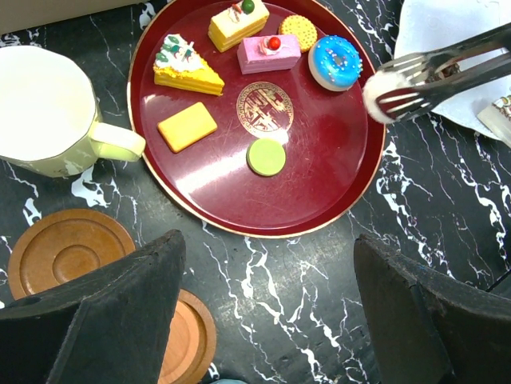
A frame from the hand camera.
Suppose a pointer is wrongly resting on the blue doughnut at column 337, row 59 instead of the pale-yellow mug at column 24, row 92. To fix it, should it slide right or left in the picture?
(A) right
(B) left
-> B
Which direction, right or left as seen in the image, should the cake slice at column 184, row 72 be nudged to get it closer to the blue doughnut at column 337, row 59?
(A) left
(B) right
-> B
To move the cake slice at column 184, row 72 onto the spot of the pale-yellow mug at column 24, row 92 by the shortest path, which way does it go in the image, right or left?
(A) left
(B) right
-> A
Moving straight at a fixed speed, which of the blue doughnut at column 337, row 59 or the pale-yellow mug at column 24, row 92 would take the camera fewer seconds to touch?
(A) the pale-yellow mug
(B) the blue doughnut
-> A
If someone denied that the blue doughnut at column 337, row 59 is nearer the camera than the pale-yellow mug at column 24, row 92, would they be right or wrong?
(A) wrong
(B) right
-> B
